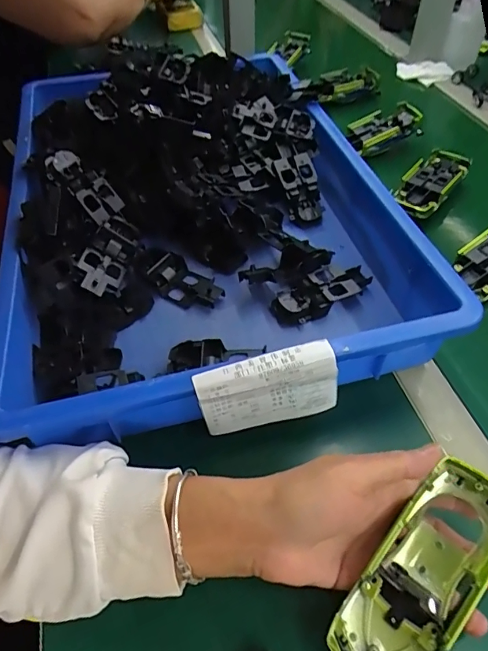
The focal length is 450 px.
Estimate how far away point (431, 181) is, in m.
0.55
